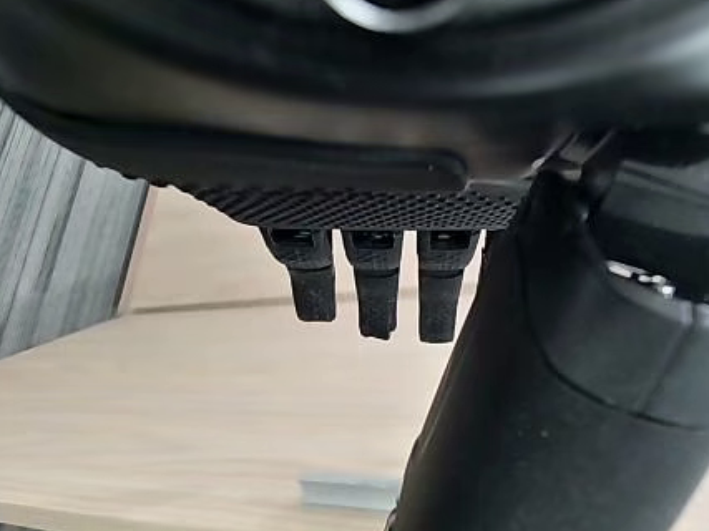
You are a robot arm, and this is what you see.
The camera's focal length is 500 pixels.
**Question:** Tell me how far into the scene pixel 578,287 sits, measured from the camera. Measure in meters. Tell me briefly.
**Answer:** About 0.048 m.

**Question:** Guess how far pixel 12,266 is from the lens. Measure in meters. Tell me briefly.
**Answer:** It's about 0.713 m away.

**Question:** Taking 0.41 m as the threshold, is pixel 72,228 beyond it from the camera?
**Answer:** yep

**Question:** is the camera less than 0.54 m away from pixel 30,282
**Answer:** nope

